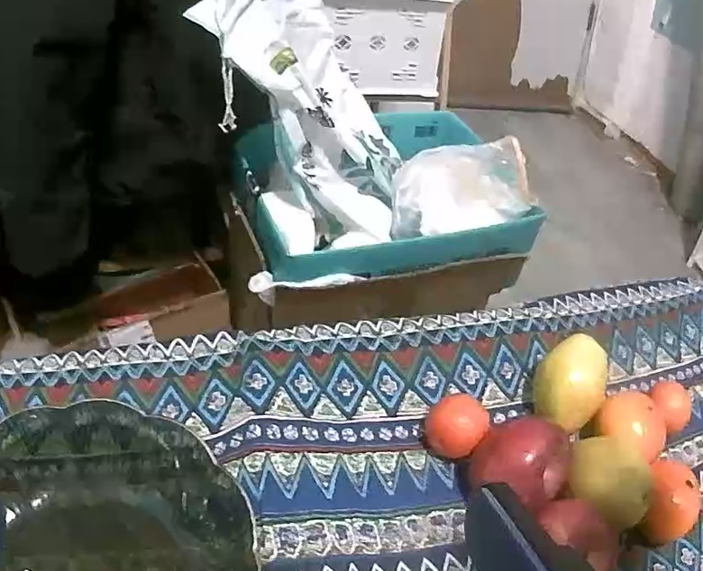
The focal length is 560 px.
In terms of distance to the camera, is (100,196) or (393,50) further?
(393,50)

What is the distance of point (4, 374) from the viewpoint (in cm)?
37.4

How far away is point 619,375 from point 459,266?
9.53 inches

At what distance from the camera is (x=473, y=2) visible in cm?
156.4

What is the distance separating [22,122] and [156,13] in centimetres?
18.5

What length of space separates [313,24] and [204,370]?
0.453 meters

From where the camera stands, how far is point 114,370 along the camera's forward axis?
0.397 meters

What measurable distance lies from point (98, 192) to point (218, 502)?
0.492 metres

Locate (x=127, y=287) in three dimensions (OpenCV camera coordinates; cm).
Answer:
(-33.6, 0.1, 78.6)

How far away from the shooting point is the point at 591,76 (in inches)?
70.31

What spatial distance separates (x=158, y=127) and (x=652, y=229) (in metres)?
1.346

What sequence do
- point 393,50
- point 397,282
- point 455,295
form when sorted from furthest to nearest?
point 393,50 > point 455,295 > point 397,282

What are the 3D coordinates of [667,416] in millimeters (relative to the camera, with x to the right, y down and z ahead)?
(277, 103, 411)

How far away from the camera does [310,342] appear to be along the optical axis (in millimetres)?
435

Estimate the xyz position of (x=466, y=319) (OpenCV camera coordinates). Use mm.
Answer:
(100, 28, 471)

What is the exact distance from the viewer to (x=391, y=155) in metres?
0.723

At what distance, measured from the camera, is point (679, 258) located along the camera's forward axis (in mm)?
1319

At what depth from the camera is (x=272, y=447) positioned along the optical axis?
0.355 meters

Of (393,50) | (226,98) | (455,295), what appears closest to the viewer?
(226,98)

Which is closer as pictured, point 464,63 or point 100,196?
point 100,196

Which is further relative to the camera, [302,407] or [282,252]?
[282,252]

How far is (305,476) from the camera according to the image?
13.72 inches

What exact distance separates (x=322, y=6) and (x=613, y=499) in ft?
2.017
